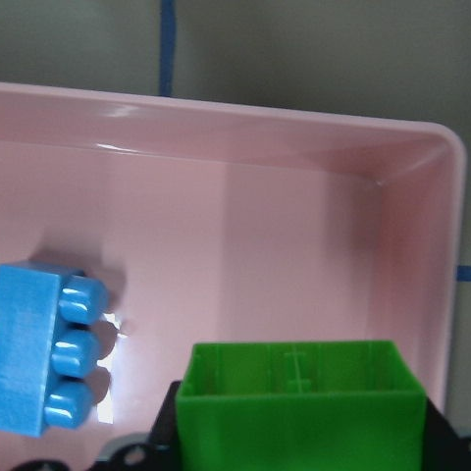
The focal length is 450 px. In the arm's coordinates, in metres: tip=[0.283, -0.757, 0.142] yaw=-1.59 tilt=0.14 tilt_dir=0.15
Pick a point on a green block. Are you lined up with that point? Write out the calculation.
Green block: pixel (301, 407)
Spot straight below the gripper: (292, 402)
Error right in the image ~ 0.001 m
Error up in the image ~ 0.012 m
Image right, in the arm's axes = (cos(yaw), sin(yaw)) = (cos(-1.59), sin(-1.59)) = (-0.019, -1.000)
Image up, in the arm's axes = (-sin(yaw), cos(yaw)) = (1.000, -0.019)
Move = error right * image right + error up * image up = 0.001 * (-0.019, -1.000) + 0.012 * (1.000, -0.019) = (0.012, -0.001) m
New position = tip + move = (0.283, -0.757) + (0.012, -0.001) = (0.295, -0.758) m
Distance to move = sqrt(0.012**2 + (-0.001)**2) = 0.012 m
Lined up (within 0.02 m)? 0.012 < 0.02, so yes
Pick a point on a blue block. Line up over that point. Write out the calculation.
Blue block: pixel (45, 363)
Spot straight below the gripper: (292, 402)
Error right in the image ~ -0.140 m
Error up in the image ~ -0.011 m (as if seen from straight overhead; perspective puts the point's pixel above the landing spot)
Image right, in the arm's axes = (cos(yaw), sin(yaw)) = (cos(-1.59), sin(-1.59)) = (-0.019, -1.000)
Image up, in the arm's axes = (-sin(yaw), cos(yaw)) = (1.000, -0.019)
Move = error right * image right + error up * image up = -0.140 * (-0.019, -1.000) + (-0.011) * (1.000, -0.019) = (-0.008, 0.140) m
New position = tip + move = (0.283, -0.757) + (-0.008, 0.140) = (0.275, -0.617) m
Distance to move = sqrt((-0.008)**2 + 0.140**2) = 0.140 m
Lined up to begin with (within 0.02 m)? 0.140 >= 0.02, so no
